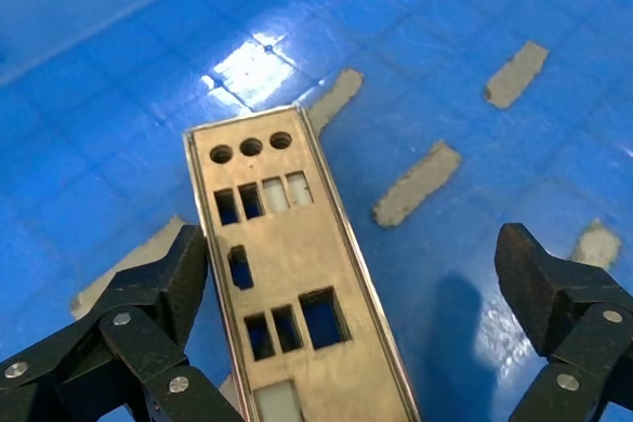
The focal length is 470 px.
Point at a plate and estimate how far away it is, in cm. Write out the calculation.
Pixel: (290, 269)
Endpoints: (218, 298), (365, 263)
Apparent size = √((365 − 218)² + (298 − 263)²) = 151 px
Physical size ≈ 4.6 cm
Distance from the camera = focal length × physical size ÷ apparent size = 470 × 4.6 ÷ 151 = 14.3 cm
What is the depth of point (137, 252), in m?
0.160
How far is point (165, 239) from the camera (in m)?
0.163
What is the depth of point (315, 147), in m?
0.167
